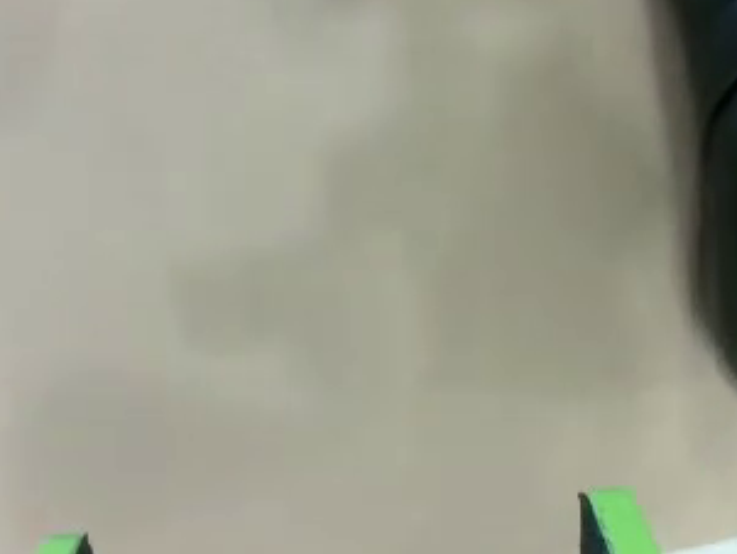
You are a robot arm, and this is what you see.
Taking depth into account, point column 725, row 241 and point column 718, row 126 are 3.4 cm apart.
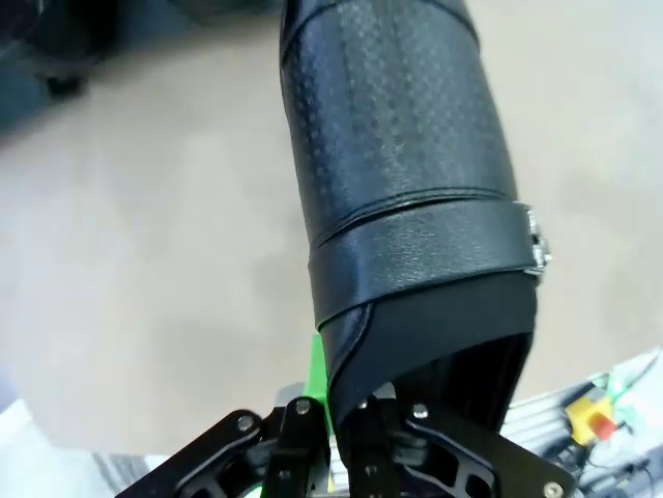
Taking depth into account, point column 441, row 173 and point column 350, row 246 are 3.2 cm apart.
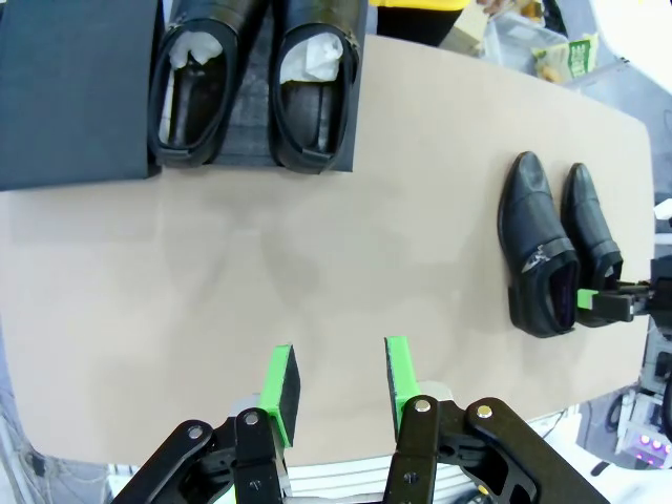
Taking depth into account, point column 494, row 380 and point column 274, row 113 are 49.5 cm apart.
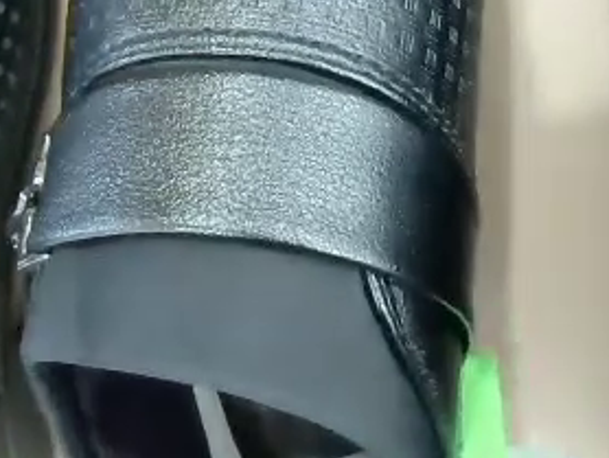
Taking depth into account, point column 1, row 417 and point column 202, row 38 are 13.1 cm apart.
